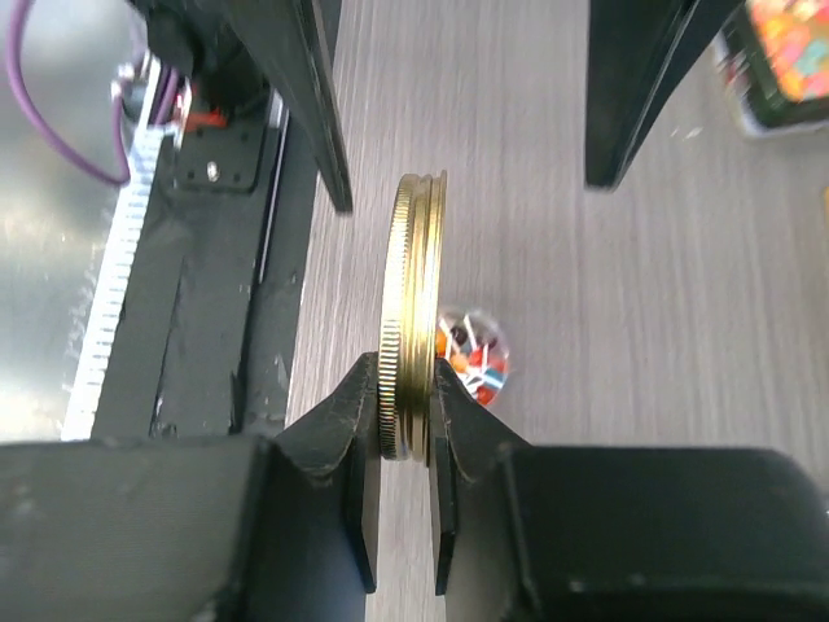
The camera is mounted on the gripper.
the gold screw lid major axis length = 7.2 cm
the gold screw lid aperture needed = 1.2 cm
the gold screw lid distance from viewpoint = 11.8 cm
